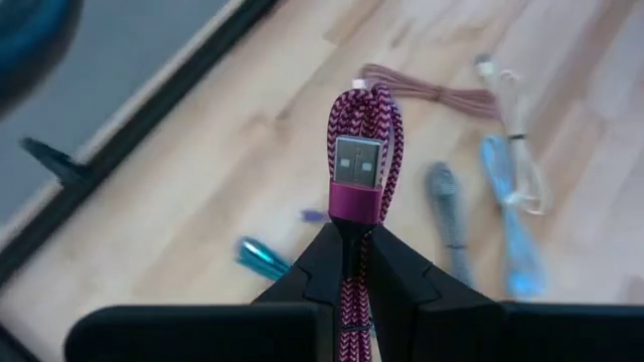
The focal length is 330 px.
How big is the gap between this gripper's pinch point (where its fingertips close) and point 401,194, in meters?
0.24

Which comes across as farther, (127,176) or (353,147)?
(127,176)

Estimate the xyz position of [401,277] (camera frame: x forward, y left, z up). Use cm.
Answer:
(6.9, -1.6, -2.0)

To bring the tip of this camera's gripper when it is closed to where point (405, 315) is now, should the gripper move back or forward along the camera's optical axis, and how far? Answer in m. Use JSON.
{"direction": "back", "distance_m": 0.046}

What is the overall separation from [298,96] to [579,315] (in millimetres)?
353

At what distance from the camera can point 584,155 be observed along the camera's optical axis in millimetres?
364

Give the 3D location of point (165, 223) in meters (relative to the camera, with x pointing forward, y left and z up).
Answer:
(0.324, 0.159, -0.039)

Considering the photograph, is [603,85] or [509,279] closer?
[509,279]

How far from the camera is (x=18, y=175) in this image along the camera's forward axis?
33.6 cm

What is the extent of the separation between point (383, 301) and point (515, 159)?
1.139 feet

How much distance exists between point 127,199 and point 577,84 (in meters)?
0.52

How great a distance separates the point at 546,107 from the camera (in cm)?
37.6

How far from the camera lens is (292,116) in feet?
1.18

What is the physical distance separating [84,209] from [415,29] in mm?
417

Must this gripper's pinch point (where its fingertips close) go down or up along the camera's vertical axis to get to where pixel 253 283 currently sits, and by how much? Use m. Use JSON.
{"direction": "down", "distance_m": 0.076}

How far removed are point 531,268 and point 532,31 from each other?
0.29 meters

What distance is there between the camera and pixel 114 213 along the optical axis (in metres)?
0.32

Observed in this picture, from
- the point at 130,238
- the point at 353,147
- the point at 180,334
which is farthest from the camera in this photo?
the point at 130,238

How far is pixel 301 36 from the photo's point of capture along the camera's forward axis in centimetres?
38.3

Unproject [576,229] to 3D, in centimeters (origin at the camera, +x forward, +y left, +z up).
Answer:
(34.2, -26.7, -4.8)

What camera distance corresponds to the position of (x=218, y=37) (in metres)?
0.36

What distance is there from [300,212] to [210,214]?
3.55 inches

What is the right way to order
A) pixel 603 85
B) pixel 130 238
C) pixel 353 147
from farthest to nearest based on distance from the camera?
pixel 603 85 > pixel 130 238 > pixel 353 147

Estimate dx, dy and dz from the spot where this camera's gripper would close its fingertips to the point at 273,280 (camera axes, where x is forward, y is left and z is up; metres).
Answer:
(0.204, 0.059, -0.073)

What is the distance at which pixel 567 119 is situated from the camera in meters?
0.37

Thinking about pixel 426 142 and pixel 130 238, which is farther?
pixel 426 142

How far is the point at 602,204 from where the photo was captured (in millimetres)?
351
